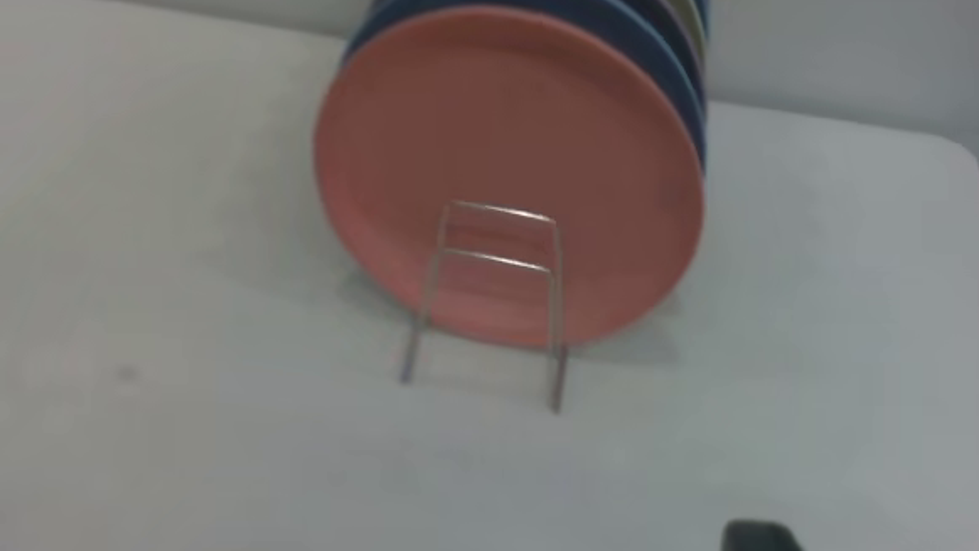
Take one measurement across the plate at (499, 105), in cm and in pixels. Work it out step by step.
Real span ~ 19.3 cm
Edges: (319, 124), (702, 212)
Apparent span = sqrt((702 - 319)**2 + (212 - 124)**2) = 393 px
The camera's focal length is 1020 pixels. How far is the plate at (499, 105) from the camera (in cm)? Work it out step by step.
Depth = focal length * real span / apparent span = 1020 * 19.3 / 393 = 50.1 cm
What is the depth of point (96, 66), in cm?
71.7
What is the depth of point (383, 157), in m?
0.533
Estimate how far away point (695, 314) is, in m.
0.621
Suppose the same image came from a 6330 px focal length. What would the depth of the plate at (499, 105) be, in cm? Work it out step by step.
Depth = focal length * real span / apparent span = 6330 * 19.3 / 393 = 310.9 cm
